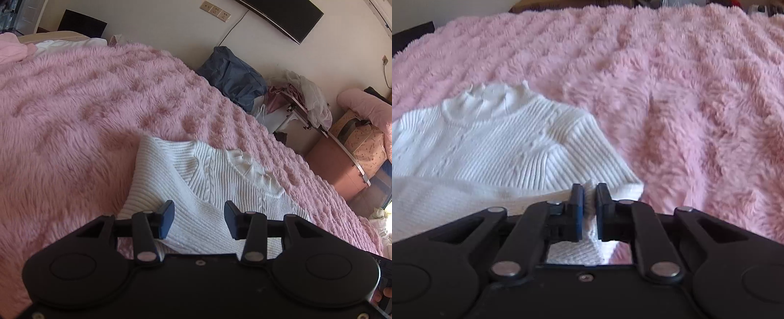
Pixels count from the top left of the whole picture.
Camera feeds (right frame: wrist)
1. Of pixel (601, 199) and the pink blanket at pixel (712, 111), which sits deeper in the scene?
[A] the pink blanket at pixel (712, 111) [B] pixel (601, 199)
A
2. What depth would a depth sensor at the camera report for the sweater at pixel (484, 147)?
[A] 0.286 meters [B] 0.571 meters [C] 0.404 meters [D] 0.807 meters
A
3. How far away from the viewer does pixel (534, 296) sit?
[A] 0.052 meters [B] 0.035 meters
A
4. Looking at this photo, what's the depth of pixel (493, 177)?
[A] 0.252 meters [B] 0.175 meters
A
